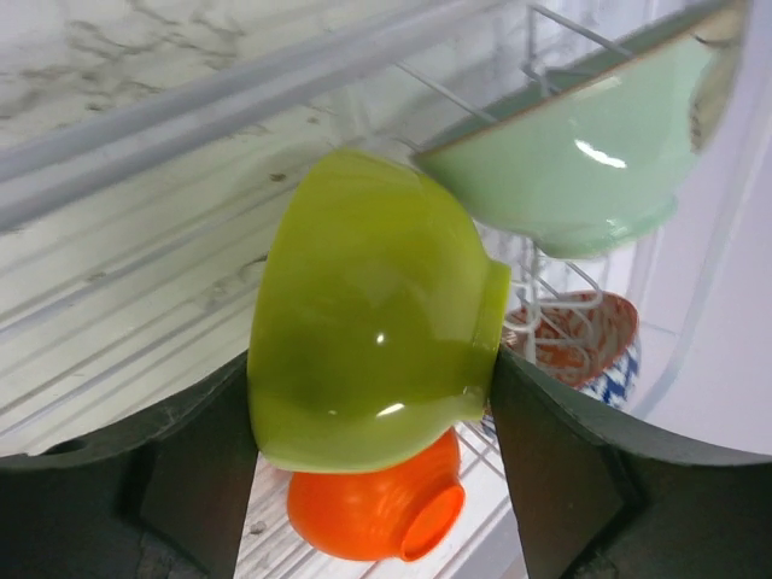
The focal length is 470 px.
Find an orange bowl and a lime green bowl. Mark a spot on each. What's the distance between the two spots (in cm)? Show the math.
Orange bowl: at (398, 512), depth ~ 22.9 cm
Lime green bowl: at (379, 313), depth ~ 11.7 cm
Offset in the image plane ~ 10.3 cm
Depth offset = 22.9 - 11.7 = 11.2 cm
Total distance = sqrt(offset in the image plane**2 + depth offset**2) = sqrt(10.3**2 + 11.2**2) = 15.2 cm
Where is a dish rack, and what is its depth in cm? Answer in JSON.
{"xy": [148, 180], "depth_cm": 16.4}
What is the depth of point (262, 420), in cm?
12.0
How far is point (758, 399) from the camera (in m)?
0.521
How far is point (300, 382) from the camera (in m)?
0.116
